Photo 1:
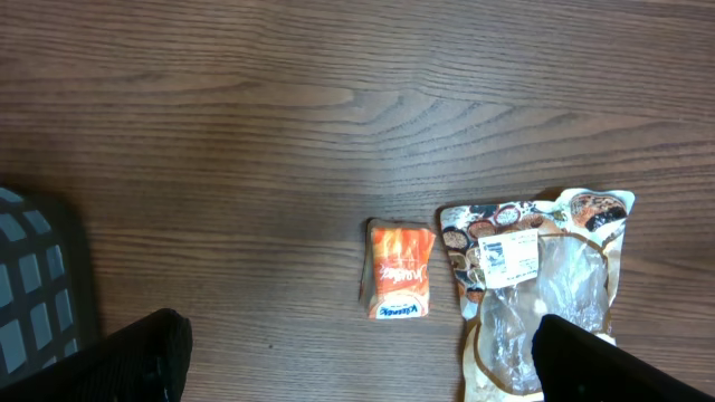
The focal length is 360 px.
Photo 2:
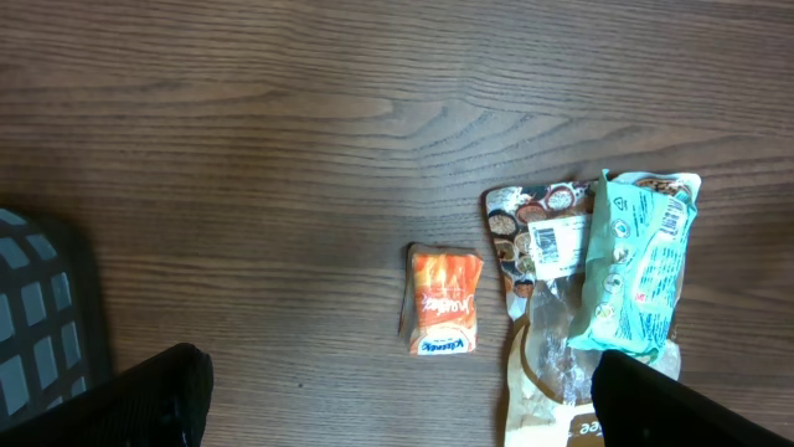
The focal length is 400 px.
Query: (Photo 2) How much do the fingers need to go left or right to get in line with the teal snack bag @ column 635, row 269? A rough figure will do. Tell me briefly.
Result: Close to 6 inches right.
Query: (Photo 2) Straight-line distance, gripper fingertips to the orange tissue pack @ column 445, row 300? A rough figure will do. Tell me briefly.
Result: Around 7 inches, I'd say.
